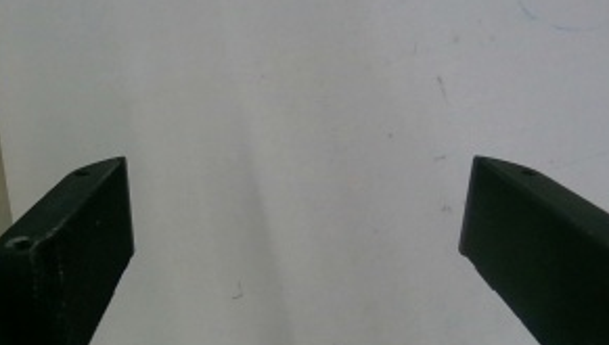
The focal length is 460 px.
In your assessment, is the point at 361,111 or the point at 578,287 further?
the point at 361,111

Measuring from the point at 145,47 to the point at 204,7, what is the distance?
4.0 cm

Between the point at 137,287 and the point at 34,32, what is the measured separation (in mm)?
149

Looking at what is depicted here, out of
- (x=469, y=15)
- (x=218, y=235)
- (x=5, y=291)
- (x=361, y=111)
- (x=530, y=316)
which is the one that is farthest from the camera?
(x=469, y=15)

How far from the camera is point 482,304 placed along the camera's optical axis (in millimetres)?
243

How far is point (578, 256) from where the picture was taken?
76 mm

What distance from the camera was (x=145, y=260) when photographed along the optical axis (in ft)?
0.721

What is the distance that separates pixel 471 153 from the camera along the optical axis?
0.257 meters

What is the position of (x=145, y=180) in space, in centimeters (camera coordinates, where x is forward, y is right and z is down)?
(22.6, -8.2, 0.4)

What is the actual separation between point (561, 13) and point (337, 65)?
13.9 cm

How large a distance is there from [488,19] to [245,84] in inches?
5.78

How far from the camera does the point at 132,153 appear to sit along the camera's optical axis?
0.747ft

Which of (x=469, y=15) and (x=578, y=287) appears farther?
(x=469, y=15)

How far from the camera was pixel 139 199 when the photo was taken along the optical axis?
8.84 inches

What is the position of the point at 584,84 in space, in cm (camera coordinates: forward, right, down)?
(27.5, 15.8, -5.0)

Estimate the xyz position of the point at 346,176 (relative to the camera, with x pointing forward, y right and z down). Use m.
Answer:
(0.243, 0.021, 0.002)

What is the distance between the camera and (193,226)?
0.226 m

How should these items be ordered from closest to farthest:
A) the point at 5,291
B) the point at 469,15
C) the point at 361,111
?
the point at 5,291 → the point at 361,111 → the point at 469,15

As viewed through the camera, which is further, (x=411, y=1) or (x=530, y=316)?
(x=411, y=1)

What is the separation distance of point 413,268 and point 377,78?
103 millimetres

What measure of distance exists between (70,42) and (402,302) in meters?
0.222

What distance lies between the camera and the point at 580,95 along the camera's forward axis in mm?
273

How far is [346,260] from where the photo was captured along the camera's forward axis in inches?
9.28
